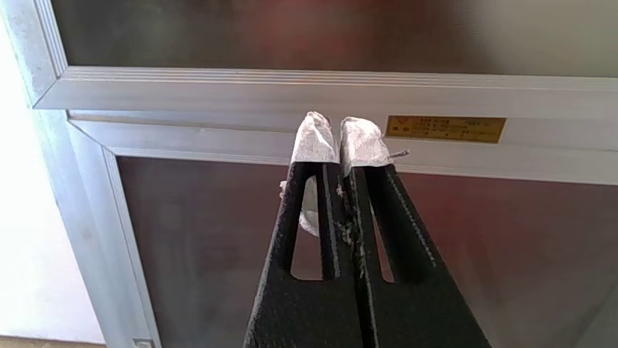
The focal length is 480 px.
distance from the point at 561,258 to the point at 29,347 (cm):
104
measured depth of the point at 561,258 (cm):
46
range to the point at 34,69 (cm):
35
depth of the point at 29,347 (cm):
101
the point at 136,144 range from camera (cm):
39
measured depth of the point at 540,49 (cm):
34
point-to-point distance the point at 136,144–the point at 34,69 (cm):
9
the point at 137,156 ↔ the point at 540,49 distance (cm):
33
